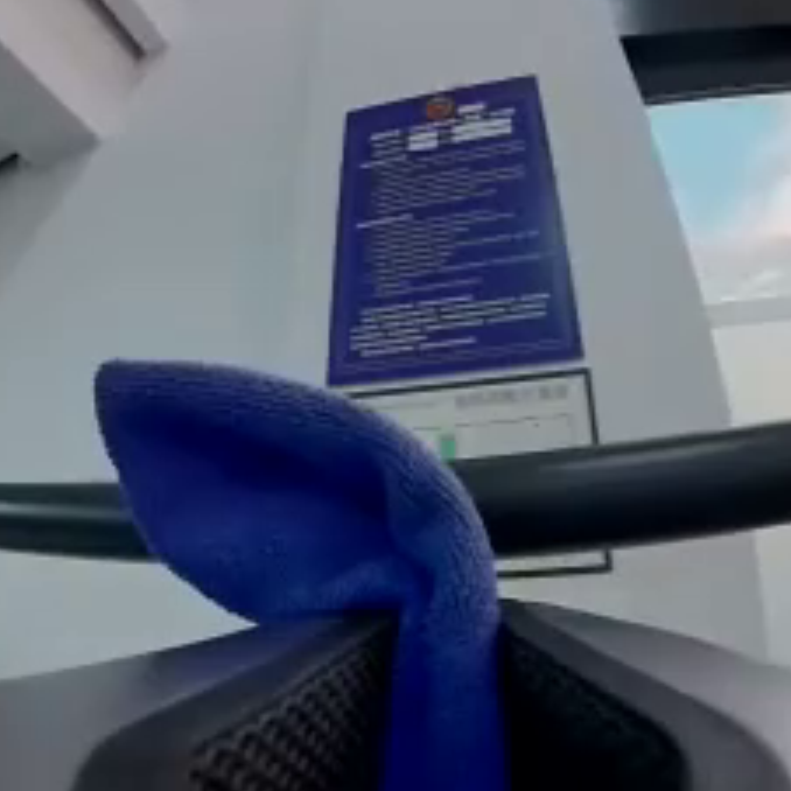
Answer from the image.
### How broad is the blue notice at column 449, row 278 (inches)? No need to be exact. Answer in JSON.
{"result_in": 11}

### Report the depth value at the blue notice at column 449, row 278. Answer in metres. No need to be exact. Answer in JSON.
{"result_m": 0.63}

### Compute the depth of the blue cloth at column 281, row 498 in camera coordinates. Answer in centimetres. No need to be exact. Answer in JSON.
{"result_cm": 11}

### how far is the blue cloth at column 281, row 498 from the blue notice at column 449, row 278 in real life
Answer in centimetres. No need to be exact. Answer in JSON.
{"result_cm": 54}

